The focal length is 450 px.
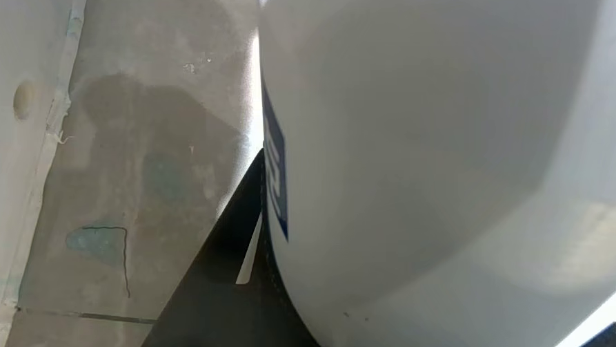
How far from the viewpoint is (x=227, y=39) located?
30.3cm

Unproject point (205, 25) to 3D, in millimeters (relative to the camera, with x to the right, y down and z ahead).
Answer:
(-68, -99, 304)

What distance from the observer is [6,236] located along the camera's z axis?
0.236 meters

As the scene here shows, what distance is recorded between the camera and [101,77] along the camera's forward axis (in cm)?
28.4

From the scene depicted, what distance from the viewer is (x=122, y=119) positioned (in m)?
0.278

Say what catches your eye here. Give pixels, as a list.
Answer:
- white cleaner bottle (477, 151)

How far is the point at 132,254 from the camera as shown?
0.831ft

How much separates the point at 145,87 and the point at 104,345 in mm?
153

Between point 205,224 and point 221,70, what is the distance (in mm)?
102

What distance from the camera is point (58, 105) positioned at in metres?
0.271

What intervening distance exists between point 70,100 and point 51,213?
0.070 meters

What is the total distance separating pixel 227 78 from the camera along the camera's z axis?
0.965 feet

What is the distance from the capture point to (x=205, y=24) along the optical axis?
304mm

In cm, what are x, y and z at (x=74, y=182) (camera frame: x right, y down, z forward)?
(-13.3, 0.5, 26.2)

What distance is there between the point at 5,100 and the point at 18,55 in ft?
0.082
